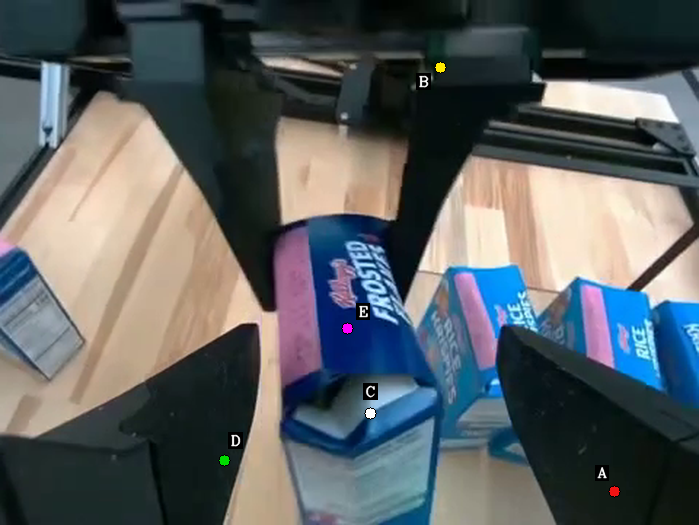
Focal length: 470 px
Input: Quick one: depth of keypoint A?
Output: 6.9 cm.
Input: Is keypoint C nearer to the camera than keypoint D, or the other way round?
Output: Keypoint D.
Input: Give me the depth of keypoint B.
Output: 11.5 cm.
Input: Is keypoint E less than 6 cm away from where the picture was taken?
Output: No.
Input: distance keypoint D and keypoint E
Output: 4.2 cm.
